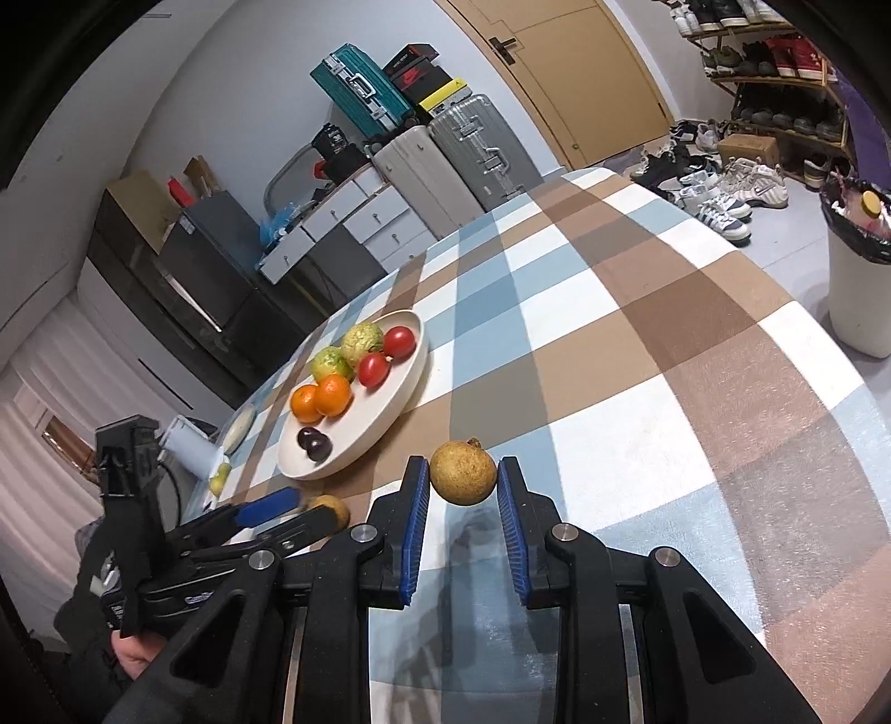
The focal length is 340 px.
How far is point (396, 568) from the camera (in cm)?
6.0
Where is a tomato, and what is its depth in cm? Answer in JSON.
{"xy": [372, 368], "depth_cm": 31.4}
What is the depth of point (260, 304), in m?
2.018
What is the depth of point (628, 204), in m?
0.286
